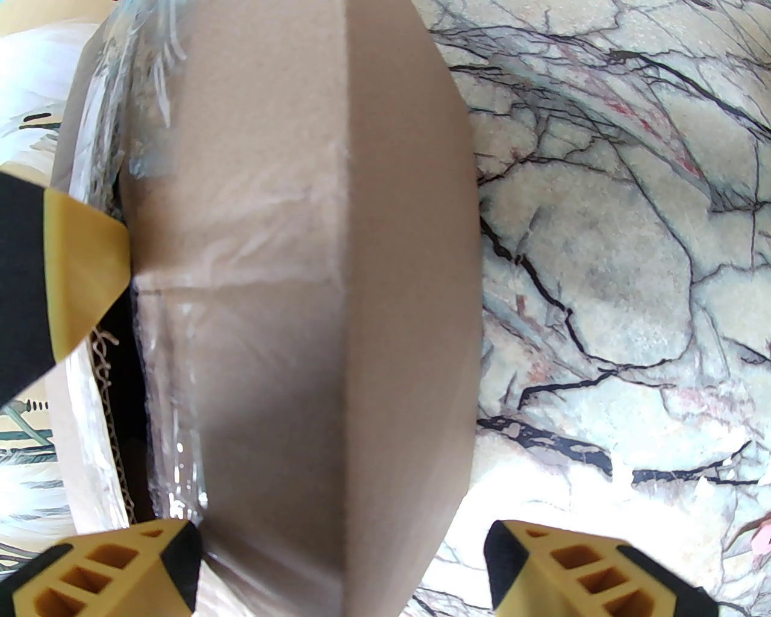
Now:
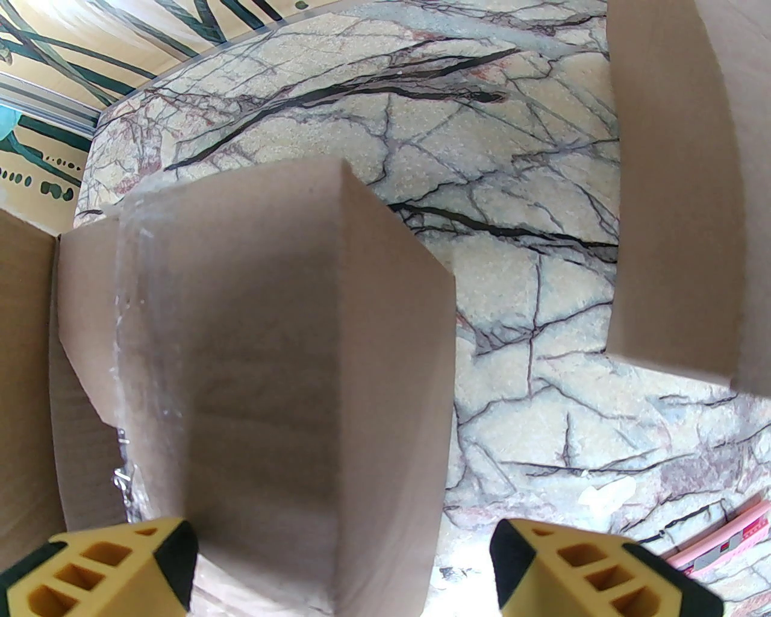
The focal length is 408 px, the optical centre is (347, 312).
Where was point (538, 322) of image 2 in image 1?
[759, 197]
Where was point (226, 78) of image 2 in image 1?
out of view
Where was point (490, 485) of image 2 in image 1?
[709, 364]
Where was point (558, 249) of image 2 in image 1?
[769, 140]
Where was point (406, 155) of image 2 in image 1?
[637, 18]
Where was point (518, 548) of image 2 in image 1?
on the gripper
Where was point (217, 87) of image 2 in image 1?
out of view
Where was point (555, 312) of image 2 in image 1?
[770, 194]
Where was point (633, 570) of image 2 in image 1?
on the gripper
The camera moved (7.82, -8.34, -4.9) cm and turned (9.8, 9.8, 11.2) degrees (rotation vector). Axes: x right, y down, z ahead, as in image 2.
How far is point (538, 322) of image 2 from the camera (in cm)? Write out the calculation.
Same point in image 1: (759, 197)
Lens distortion: too large to triangulate
Estimated depth ≈ 20.6 cm
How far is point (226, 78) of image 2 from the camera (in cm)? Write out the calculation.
Same point in image 1: out of view, so can't triangulate
Estimated depth ≈ 32.8 cm
